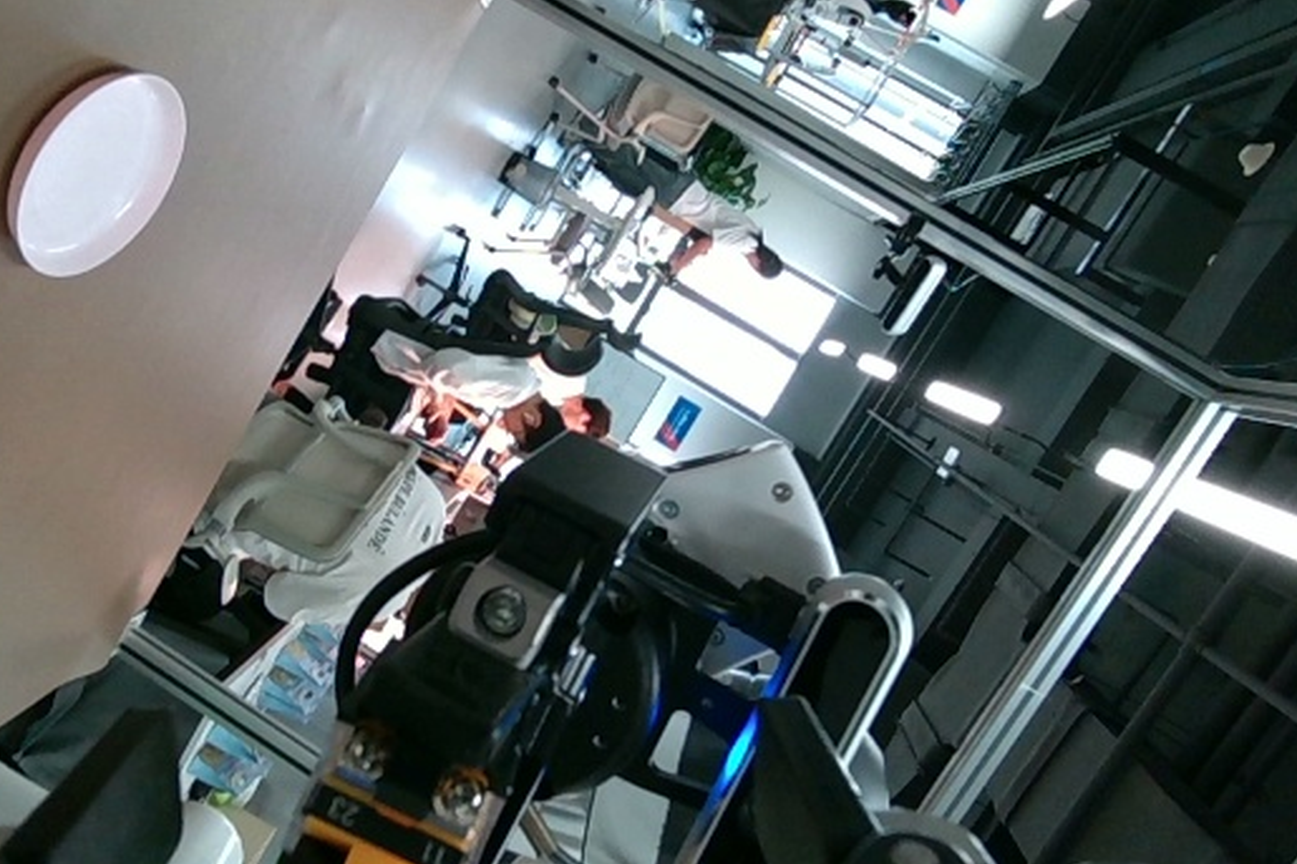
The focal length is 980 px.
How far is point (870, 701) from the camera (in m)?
0.26
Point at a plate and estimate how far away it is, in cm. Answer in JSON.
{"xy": [99, 164], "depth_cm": 79.2}
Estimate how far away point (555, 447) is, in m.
0.20
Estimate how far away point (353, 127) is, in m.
1.27
